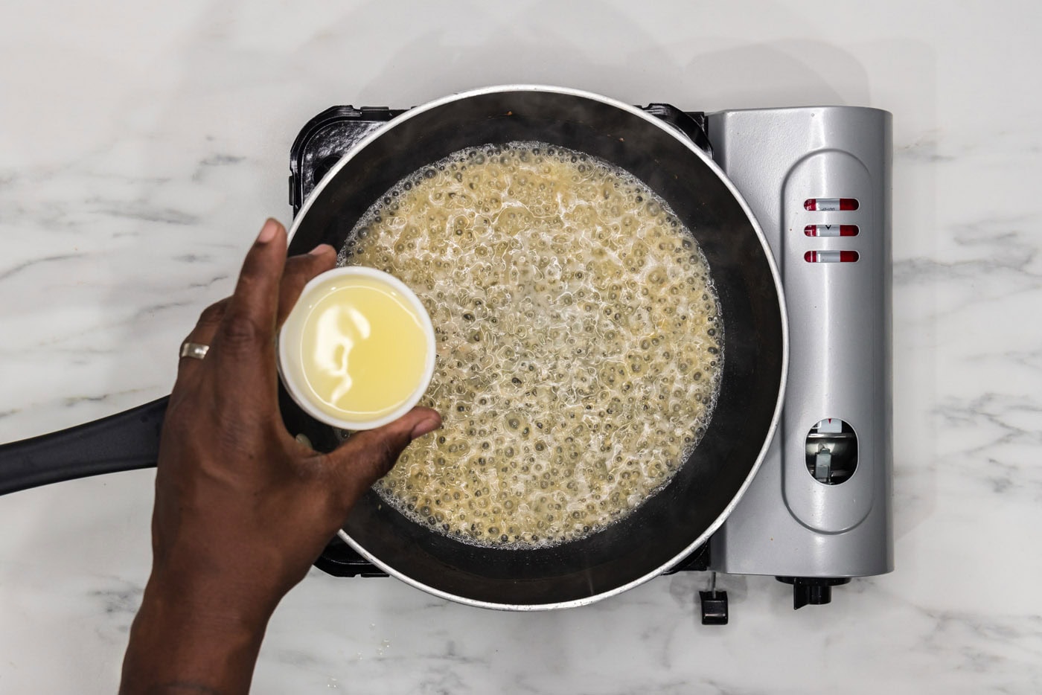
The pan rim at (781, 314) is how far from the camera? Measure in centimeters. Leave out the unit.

56.9

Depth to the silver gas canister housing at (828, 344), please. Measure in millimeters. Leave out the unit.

607

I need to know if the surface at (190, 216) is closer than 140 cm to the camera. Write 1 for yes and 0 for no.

1

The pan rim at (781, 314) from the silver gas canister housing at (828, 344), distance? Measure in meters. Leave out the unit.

0.055

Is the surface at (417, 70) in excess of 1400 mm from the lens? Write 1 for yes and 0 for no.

0

